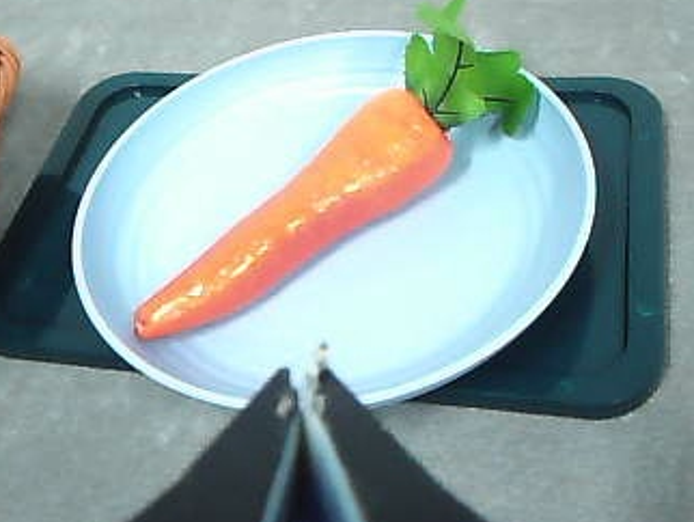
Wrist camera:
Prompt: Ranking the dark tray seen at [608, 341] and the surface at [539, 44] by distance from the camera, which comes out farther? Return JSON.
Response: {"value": "surface at [539, 44]"}

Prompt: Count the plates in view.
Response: One plate

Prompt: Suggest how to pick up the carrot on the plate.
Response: Grip it across its orange body, not by the leaves

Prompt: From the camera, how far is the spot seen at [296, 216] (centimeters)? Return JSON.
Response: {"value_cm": 35.4}

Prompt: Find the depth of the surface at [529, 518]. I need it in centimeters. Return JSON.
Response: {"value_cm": 31.0}

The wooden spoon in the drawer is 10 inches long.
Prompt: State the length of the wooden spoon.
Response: 10 inches

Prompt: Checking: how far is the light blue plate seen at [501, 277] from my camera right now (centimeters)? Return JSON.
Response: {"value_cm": 35.5}

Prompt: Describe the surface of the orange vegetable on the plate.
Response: It is smooth and glossy, with bright shiny highlights along its length.

